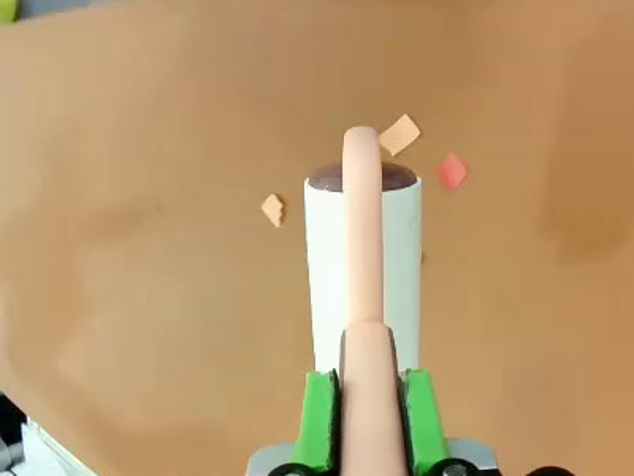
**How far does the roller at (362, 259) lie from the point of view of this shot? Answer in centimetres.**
18.3 centimetres.

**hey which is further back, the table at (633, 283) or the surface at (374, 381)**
The table at (633, 283).

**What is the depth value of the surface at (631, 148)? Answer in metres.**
0.313 metres.

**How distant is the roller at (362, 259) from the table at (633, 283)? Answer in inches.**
8.7 inches.

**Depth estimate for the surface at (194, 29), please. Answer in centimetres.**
53.5 centimetres.

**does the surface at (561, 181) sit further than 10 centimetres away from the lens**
Yes.

